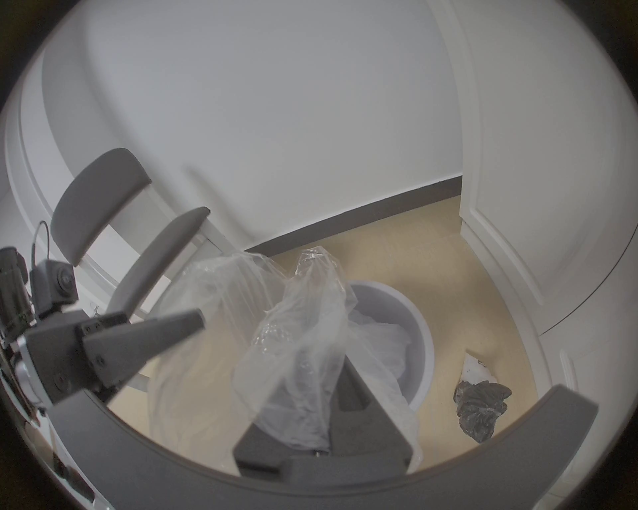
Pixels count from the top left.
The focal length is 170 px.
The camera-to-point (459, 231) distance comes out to 49 cm.
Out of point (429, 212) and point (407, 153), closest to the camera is point (407, 153).
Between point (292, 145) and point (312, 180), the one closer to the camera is point (292, 145).
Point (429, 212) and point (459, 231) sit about 15 cm from each other.
